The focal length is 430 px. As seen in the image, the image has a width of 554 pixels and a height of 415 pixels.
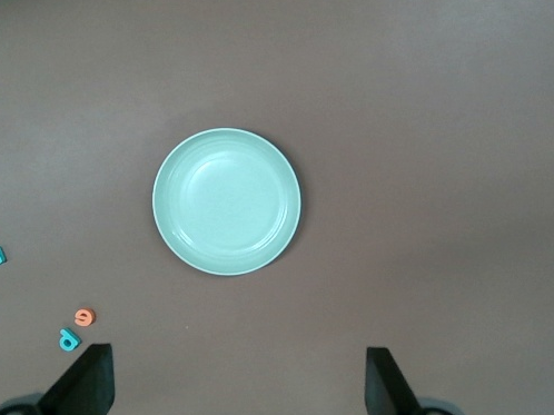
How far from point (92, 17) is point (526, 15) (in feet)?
1.89

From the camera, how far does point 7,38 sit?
579 millimetres

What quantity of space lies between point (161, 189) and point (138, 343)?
0.24 meters

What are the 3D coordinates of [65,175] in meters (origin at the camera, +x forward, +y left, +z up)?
(0.603, 0.300, 0.046)

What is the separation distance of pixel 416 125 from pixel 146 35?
15.17 inches

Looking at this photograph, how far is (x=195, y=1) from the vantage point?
566 millimetres

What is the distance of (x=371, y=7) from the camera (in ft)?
1.84

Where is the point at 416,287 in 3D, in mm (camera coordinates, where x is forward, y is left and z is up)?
(612, -197, -113)

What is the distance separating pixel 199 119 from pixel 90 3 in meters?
0.21

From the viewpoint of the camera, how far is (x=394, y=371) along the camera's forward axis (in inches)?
5.11

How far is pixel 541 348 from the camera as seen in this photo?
2.030 ft

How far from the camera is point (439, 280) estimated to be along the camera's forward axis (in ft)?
2.00

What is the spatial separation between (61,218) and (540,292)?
687mm

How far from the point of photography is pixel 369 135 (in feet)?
1.92

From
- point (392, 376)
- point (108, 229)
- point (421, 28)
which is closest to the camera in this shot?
point (392, 376)

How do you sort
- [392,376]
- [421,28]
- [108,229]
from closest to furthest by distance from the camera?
1. [392,376]
2. [421,28]
3. [108,229]

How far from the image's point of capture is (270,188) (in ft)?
1.94

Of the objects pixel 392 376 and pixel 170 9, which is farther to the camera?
pixel 170 9

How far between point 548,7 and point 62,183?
27.50 inches

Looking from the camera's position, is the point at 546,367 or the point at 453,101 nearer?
the point at 453,101

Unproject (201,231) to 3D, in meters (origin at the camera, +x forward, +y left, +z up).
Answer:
(0.603, 0.105, -0.034)

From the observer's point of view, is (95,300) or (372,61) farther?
(95,300)

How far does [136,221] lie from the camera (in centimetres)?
61.0
